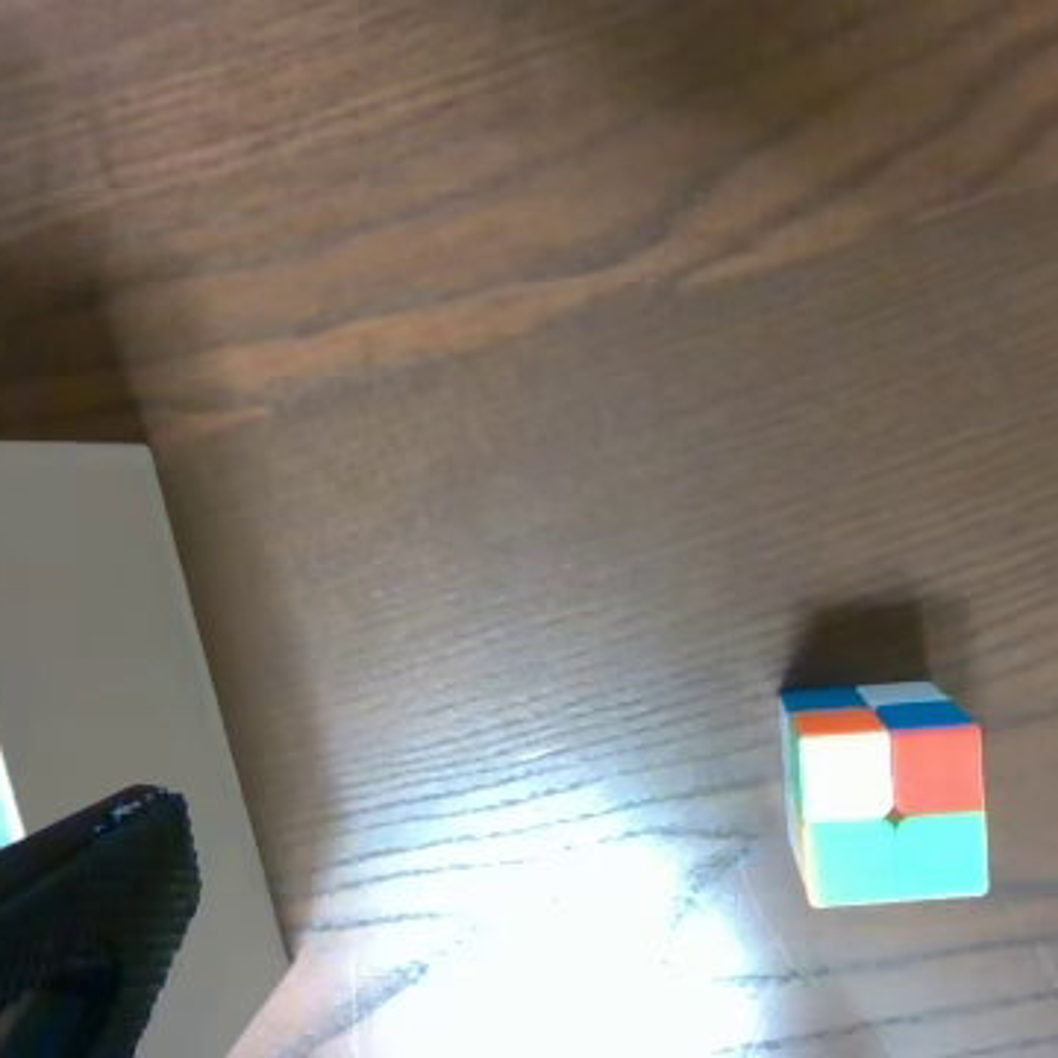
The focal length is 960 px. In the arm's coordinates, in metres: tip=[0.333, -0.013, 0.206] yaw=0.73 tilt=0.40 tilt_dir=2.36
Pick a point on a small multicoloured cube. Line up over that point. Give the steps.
Small multicoloured cube: pixel (886, 792)
Going straight down, the gripper lands at: (650, 612)
Gap right in the image ~ 0.065 m
Gap up in the image ~ -0.042 m
Image right, in the arm's axes = (cos(yaw), sin(yaw)) = (cos(0.73), sin(0.73)) = (0.745, 0.667)
Image up, in the arm's axes = (-sin(yaw), cos(yaw)) = (-0.667, 0.745)
Move = gap right * image right + gap up * image up = 0.065 * (0.745, 0.667) + (-0.042) * (-0.667, 0.745) = (0.076, 0.012) m
Target = tip + move = (0.333, -0.013) + (0.076, 0.012) = (0.409, -0.001) m
Distance to move = sqrt(0.076**2 + 0.012**2) = 0.077 m
Lined up to begin with (within 0.02 m)? 0.077 >= 0.02, so no
